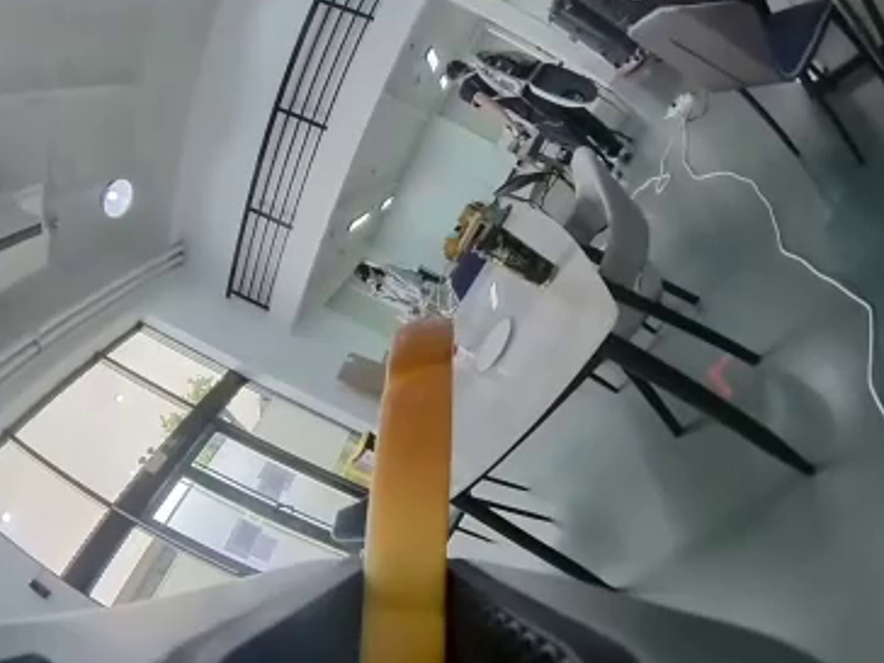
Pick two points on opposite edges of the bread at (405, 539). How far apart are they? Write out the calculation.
Physical span ≈ 2.4 cm
Opposite edges: (364, 537), (449, 542)
Apparent span = √((449 − 364)² + (542 − 537)²) = 85 px
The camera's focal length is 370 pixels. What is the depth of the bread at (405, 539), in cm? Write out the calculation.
Depth = focal length × physical span / apparent span = 370 × 2.4 / 85 = 10.4 cm
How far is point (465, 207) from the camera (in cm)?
623.1
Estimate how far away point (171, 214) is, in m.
5.218
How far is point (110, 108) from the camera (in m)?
3.117
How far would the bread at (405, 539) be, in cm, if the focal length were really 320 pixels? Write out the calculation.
Depth = focal length × physical span / apparent span = 320 × 2.4 / 85 = 9.0 cm
